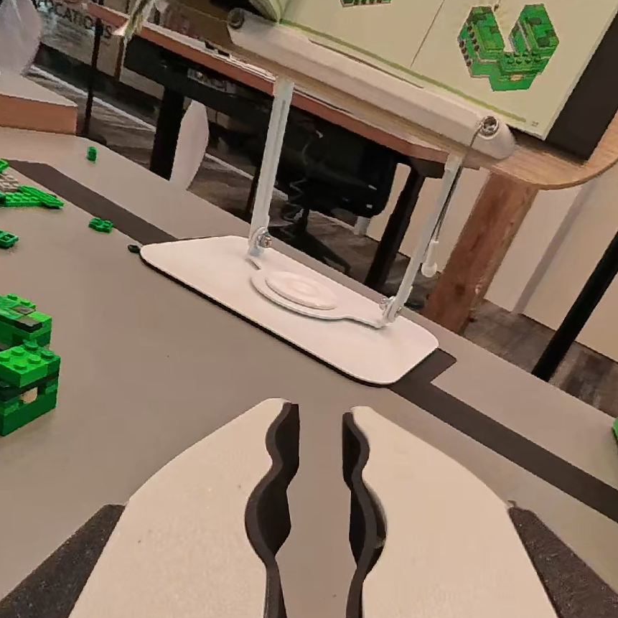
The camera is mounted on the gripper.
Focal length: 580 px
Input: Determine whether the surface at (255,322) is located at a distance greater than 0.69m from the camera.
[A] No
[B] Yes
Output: [A]
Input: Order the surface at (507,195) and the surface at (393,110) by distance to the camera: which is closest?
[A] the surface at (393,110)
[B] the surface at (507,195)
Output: [A]
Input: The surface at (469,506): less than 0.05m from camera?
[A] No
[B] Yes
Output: [A]
